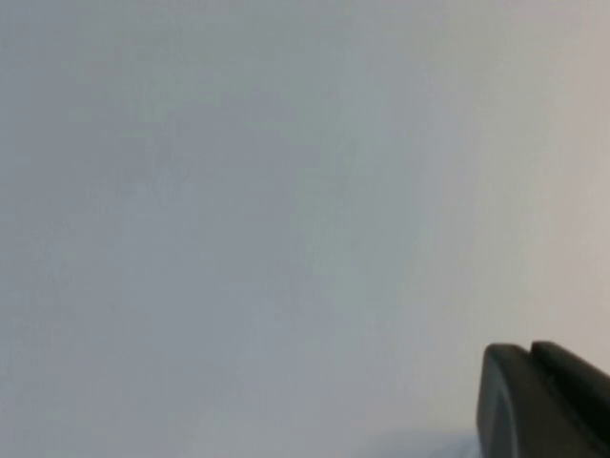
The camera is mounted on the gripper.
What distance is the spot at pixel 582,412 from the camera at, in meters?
0.09m, roughly.

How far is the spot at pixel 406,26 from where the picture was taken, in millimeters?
Estimated at 460mm.

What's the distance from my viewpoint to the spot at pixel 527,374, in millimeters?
About 96mm.

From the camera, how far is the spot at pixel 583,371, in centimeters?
About 10cm.

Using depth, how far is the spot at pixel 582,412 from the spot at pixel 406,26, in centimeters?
Roughly 42cm in a straight line.

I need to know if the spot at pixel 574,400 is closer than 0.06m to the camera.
no

